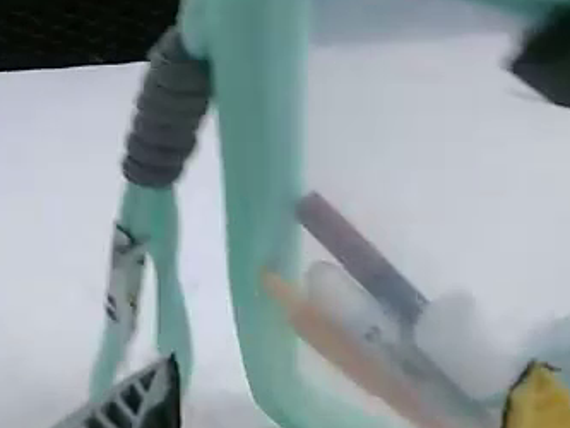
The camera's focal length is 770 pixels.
Operator: Please compare point (x=255, y=344) and point (x=57, y=273) and say which is nearer to the camera.
Robot: point (x=255, y=344)
Operator: camera to point (x=353, y=420) longer than camera to point (x=303, y=120)?
Robot: yes
Operator: Which would the camera see as farther away: point (x=303, y=363) or point (x=40, y=389)?
Robot: point (x=40, y=389)
Operator: How far is point (x=91, y=5) from point (x=303, y=120)? (Unit: centimetres) Number only.
Robot: 59.2
Operator: What distance separates point (x=91, y=5) from the camera? (Unit: centimetres) Number only.
Robot: 71.2
Operator: From point (x=255, y=344), how far is point (x=40, y=389)? (Unit: centimetres) Number only.
Robot: 11.1
Operator: From point (x=57, y=273), how far is point (x=303, y=363)? (Unit: centimetres) Number only.
Robot: 15.0
